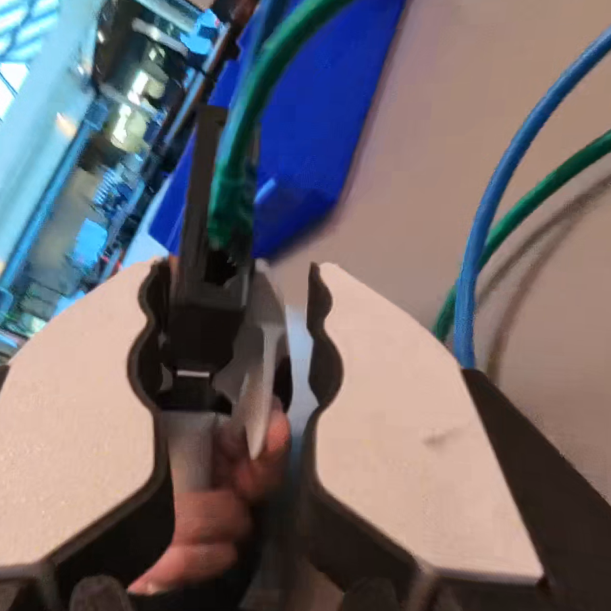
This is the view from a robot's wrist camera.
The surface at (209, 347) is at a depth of 7.5 inches.
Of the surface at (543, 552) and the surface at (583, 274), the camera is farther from the surface at (583, 274).
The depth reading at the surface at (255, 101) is 4.8 inches.
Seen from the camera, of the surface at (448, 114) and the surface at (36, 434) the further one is the surface at (448, 114).
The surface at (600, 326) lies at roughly 6.6 inches from the camera.
